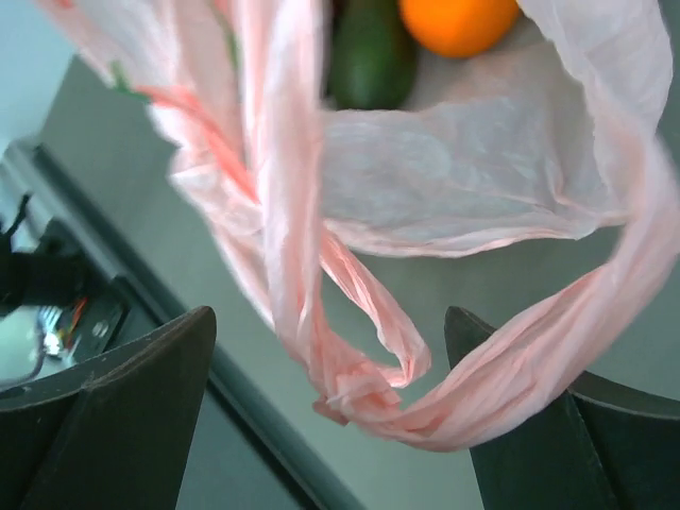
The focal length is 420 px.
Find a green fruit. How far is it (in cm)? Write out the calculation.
Location: (374, 58)
Opposite edges: (332, 54), (417, 54)
Apparent span = 417 - 332 = 85 px
True span ≈ 6.0 cm
Depth = focal length × true span / apparent span = 420 × 6.0 / 85 = 29.6 cm
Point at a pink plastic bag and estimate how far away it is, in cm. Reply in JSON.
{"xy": [527, 140], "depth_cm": 24.8}
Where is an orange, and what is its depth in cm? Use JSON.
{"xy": [459, 29], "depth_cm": 24.3}
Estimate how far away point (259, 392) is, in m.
0.35
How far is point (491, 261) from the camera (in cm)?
26.6
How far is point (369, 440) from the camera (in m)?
0.29
